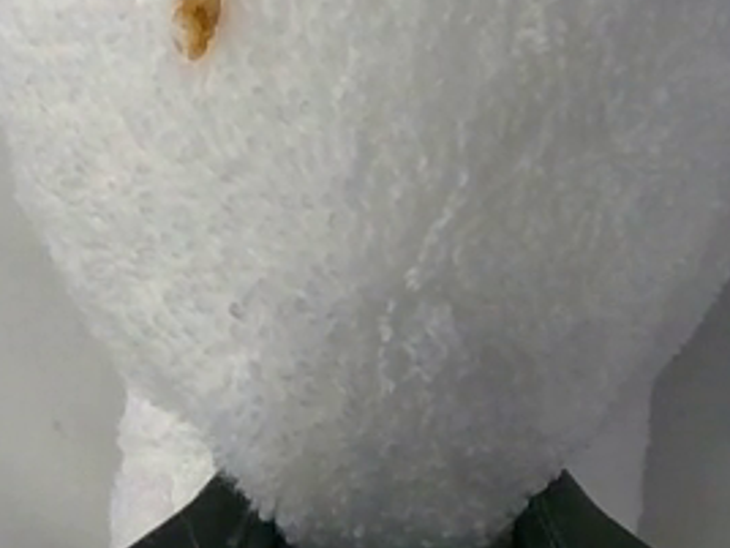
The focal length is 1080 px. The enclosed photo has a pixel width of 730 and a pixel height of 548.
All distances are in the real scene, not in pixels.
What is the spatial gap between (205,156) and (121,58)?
0.038ft

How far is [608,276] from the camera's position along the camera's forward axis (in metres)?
0.089

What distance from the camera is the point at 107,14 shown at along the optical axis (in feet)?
0.298

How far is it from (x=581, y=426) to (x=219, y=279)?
0.037 meters

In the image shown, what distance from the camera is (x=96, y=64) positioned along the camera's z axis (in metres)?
0.093

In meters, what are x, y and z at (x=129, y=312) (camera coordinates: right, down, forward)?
(-0.022, 0.003, 0.100)

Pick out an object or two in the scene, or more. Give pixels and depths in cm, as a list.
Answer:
- terry cloth (418, 55): 8.1 cm

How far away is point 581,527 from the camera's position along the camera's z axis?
98 mm

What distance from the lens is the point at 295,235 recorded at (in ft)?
0.286

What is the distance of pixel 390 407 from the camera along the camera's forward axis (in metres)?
0.090

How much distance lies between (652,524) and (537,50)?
0.453 feet

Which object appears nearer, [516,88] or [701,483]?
[516,88]

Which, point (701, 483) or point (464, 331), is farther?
point (701, 483)

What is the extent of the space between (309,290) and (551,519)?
0.110 ft

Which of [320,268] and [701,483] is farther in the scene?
[701,483]

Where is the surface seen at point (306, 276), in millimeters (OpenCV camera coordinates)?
(-5, 0, 88)

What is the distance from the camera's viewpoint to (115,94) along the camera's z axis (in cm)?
9.3

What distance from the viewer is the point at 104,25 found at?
9.2 cm
